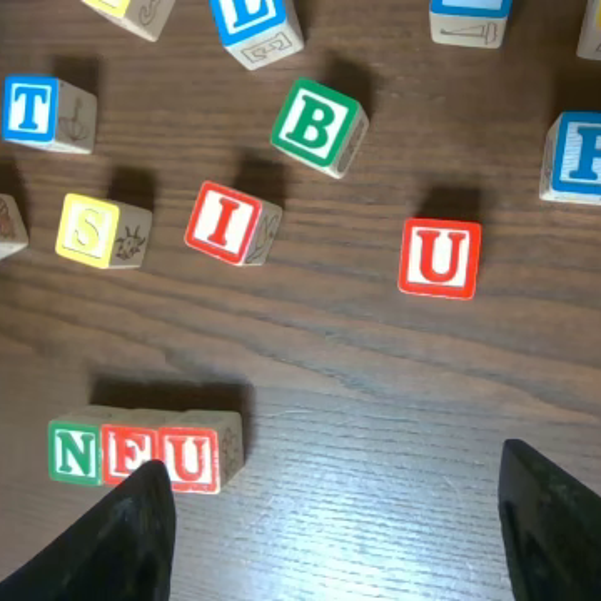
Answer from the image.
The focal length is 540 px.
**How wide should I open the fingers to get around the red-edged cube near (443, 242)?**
Approximately 3.0 centimeters

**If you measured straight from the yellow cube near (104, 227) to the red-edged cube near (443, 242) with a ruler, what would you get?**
Approximately 15.3 centimeters

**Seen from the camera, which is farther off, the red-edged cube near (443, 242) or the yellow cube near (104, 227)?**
The yellow cube

